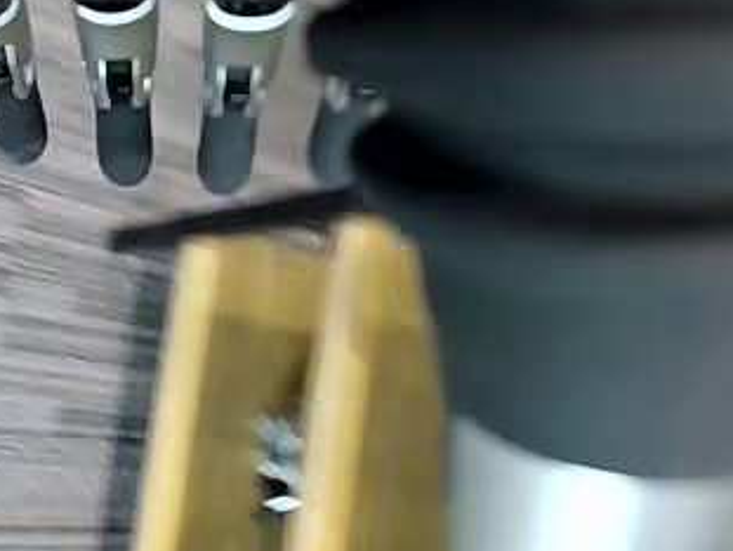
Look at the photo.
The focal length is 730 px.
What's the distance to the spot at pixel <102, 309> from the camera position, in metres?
The spot at pixel <102, 309> sits about 0.690 m away.
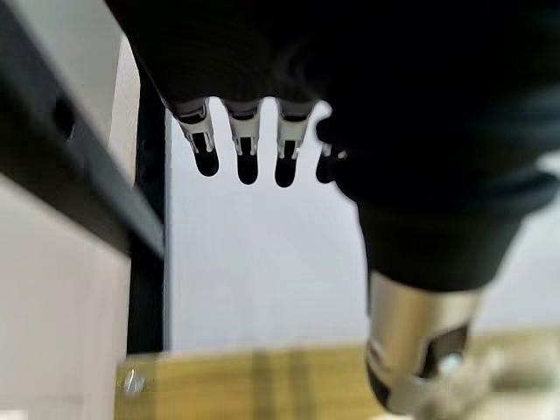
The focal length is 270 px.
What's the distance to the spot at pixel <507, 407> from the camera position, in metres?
The spot at pixel <507, 407> sits about 0.129 m away.
